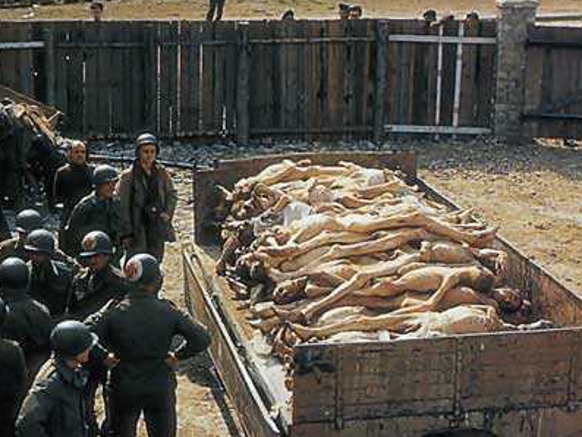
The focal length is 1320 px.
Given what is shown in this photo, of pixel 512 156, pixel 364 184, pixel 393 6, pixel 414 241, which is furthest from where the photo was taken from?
pixel 393 6

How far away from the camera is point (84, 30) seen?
1970cm

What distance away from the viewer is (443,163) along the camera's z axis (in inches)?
762

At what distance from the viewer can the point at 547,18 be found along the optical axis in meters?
28.9

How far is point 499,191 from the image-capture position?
58.6ft

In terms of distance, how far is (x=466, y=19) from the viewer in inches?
813

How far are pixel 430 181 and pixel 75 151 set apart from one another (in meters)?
7.03

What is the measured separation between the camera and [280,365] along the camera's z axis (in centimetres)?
867

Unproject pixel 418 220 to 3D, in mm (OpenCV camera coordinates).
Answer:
(911, 17, 9485)

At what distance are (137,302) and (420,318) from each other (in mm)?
1770

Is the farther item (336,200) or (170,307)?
(336,200)

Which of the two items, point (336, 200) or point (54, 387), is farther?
point (336, 200)

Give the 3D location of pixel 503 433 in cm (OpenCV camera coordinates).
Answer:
(124, 126, 774)

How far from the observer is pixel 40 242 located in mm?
9238

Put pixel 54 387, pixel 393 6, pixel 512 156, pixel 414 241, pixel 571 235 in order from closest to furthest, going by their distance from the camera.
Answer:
pixel 54 387 → pixel 414 241 → pixel 571 235 → pixel 512 156 → pixel 393 6

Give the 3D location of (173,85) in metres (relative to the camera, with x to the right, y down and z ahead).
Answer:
(-1.79, -2.02, 20.13)

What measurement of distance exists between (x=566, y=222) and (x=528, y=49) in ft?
16.3

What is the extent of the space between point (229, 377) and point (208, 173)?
10.9ft

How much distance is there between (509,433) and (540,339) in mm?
593

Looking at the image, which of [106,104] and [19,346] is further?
[106,104]

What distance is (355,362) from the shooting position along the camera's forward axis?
24.6 ft

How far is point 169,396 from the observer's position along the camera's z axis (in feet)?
26.7

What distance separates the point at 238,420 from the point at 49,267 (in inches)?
67.7
